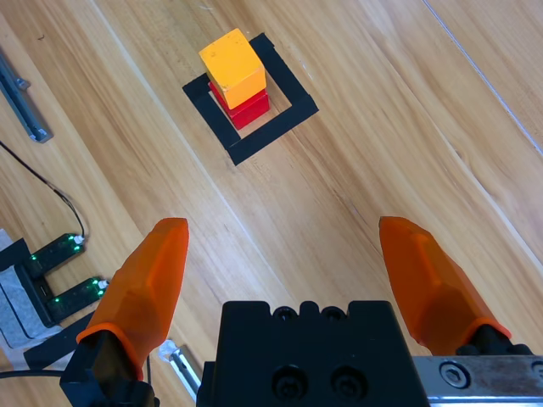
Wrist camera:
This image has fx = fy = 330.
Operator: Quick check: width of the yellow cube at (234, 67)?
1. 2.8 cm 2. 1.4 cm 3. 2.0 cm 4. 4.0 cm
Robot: 4
